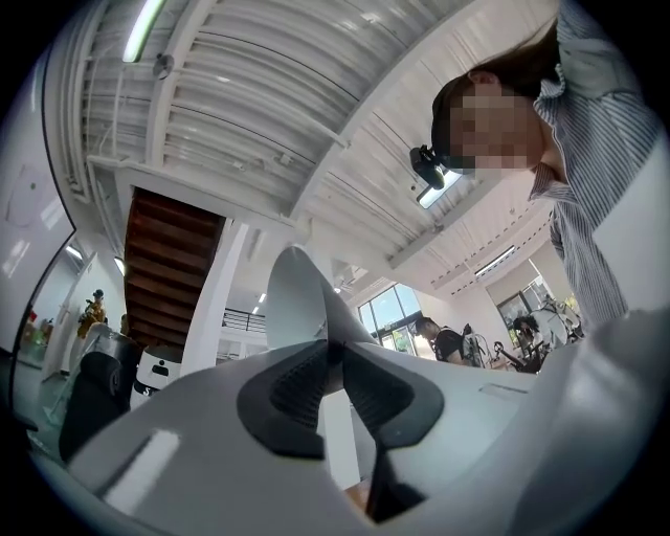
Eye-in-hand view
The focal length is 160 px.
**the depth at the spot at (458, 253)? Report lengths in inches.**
About 113.2 inches

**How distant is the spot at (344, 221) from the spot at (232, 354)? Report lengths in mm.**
About 7113 millimetres

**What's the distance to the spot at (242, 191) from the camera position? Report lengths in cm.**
About 142.6 centimetres

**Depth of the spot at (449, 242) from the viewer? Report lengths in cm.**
About 255.2 centimetres

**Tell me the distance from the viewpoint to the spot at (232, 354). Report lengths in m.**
About 5.532 metres

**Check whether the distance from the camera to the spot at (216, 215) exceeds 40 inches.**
Yes

